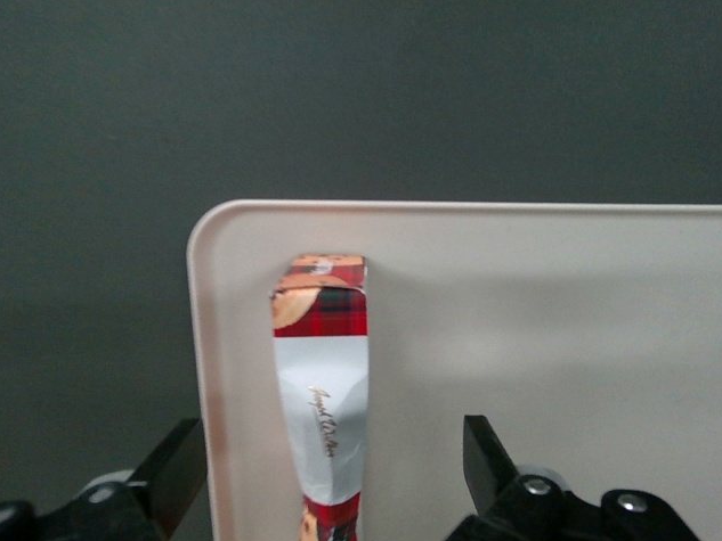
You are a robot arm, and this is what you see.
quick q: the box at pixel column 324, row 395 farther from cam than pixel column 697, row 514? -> no
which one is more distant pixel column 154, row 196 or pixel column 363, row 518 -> pixel column 363, row 518
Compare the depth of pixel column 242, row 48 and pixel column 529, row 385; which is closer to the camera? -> pixel column 242, row 48
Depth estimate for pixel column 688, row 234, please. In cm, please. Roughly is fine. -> about 25 cm
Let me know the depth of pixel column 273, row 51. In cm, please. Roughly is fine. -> about 22 cm
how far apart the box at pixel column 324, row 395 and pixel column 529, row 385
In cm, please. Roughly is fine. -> about 16 cm
